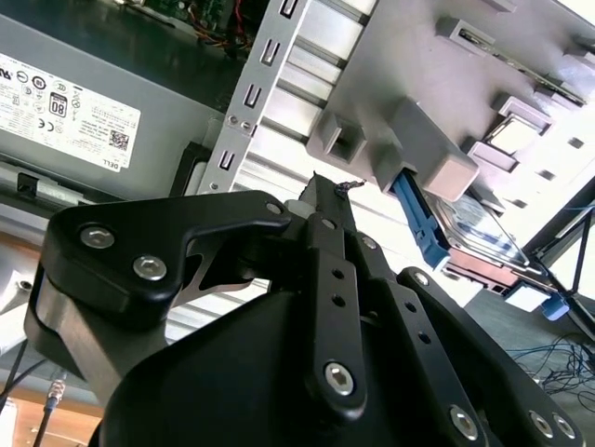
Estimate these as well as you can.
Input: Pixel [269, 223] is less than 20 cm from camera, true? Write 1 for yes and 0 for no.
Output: 1
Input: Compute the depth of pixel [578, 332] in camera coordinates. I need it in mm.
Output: That's 1705 mm.
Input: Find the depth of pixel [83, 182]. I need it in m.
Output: Somewhere near 0.222 m.
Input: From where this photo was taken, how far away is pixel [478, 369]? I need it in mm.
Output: Roughly 91 mm from the viewpoint.
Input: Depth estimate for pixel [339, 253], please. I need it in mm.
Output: Roughly 106 mm.
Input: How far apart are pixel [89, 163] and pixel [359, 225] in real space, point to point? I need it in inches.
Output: roughly 11.4 in
